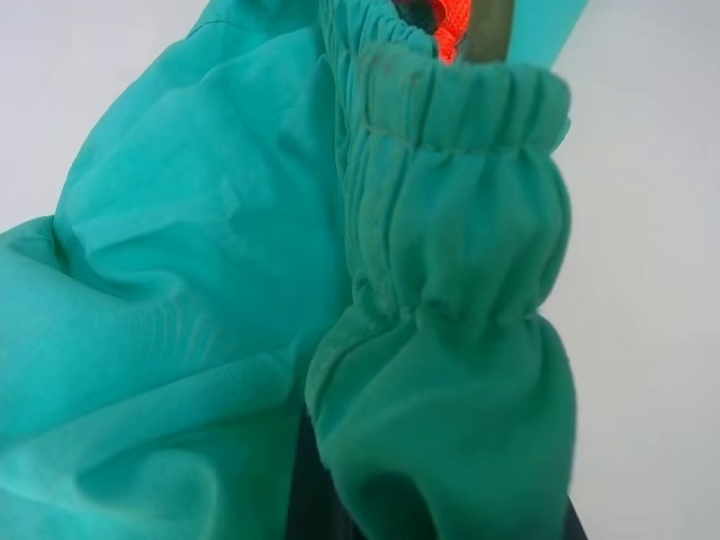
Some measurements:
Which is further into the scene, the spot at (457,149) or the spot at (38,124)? the spot at (38,124)
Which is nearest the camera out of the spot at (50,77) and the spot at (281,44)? the spot at (281,44)
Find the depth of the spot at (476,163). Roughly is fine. 7 cm
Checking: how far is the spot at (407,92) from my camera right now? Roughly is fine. 6 cm
